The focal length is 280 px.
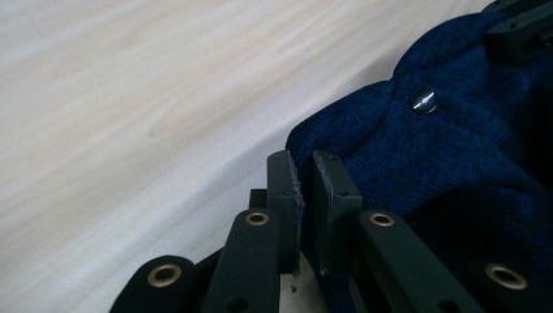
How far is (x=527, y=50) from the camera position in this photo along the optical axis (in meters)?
0.139

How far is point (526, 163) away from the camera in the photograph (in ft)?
0.410

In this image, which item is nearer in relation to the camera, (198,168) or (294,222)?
(294,222)

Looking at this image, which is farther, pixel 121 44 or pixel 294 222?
pixel 121 44

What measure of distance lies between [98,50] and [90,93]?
0.035 metres

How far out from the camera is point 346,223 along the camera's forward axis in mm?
75

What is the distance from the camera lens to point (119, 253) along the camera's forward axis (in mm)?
127

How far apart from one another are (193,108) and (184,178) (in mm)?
44

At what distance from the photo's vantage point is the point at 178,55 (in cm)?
18.3

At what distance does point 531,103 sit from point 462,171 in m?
0.073

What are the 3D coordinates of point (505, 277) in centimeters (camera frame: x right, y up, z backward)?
(4.5, -2.4, -5.5)

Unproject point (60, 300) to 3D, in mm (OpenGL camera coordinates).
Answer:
(-90, -60, -117)

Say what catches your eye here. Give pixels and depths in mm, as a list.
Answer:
- metal snap (423, 99): 114 mm

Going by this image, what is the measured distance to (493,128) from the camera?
0.118m

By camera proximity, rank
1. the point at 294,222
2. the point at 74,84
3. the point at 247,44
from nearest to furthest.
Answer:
the point at 294,222, the point at 74,84, the point at 247,44

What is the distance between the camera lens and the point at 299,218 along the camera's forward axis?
7.9 centimetres

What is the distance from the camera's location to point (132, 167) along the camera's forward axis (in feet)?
0.479

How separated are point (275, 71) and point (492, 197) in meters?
0.136
